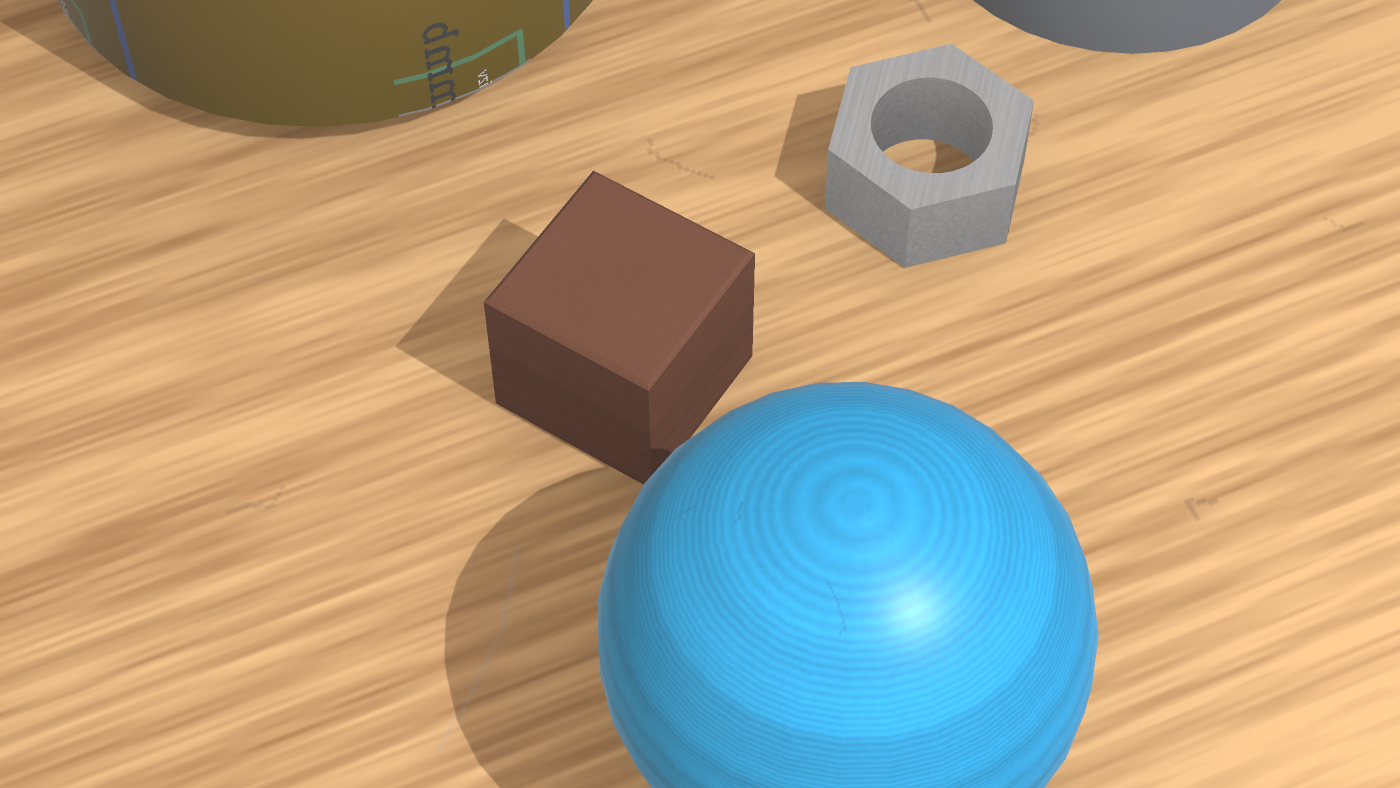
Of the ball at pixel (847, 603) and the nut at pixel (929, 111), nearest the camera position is the ball.
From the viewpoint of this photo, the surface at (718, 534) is 28 cm away.
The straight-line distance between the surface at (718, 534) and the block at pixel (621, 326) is 6 cm.
